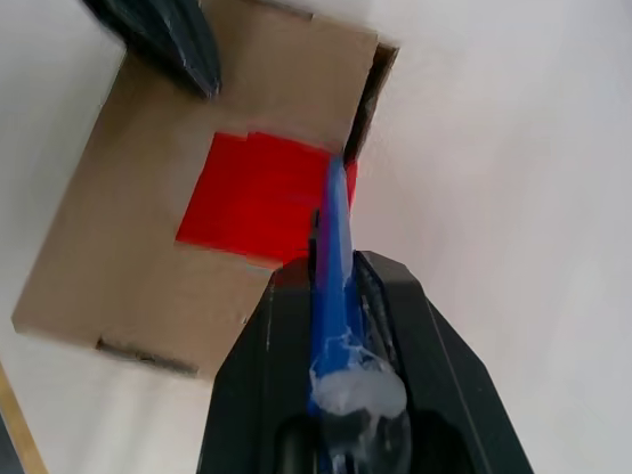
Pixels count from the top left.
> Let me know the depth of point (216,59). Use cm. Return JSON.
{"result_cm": 15.4}
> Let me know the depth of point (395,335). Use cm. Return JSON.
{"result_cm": 6.5}
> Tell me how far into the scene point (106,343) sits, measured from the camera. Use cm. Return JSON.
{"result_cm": 13.6}
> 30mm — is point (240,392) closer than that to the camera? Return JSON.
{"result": false}
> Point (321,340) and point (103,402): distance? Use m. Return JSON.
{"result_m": 0.194}
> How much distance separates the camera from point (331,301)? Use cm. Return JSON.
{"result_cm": 6.9}
